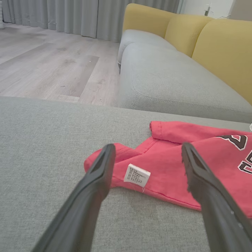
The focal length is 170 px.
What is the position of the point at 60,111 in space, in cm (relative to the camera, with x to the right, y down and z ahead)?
(-13.0, -2.8, 36.3)

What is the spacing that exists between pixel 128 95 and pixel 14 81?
3.402 ft

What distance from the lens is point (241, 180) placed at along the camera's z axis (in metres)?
0.229

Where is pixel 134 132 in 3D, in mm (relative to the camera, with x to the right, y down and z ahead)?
(15, 11, 317)

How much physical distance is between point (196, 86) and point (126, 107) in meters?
0.308

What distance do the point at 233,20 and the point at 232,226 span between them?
1.464 metres

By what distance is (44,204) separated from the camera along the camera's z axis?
187 mm

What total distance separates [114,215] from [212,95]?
0.634m

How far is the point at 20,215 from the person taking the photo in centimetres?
17.7

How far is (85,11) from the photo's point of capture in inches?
127.19

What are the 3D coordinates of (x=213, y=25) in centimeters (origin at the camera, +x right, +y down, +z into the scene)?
(65.9, -76.4, 123.6)

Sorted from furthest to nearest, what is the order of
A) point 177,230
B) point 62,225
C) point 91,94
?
point 91,94 → point 177,230 → point 62,225

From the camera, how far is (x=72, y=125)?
1.045 feet

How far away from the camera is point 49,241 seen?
0.053 m

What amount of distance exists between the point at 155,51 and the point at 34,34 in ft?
7.974

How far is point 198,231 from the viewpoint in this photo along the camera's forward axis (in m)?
0.173

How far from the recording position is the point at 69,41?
9.079ft

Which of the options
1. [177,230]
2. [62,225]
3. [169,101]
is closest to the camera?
[62,225]

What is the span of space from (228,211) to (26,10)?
421.2 centimetres

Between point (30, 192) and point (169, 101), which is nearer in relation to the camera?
point (30, 192)

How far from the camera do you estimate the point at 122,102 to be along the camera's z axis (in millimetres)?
683

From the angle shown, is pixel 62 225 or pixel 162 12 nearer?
pixel 62 225

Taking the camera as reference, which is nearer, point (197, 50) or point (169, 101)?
point (169, 101)
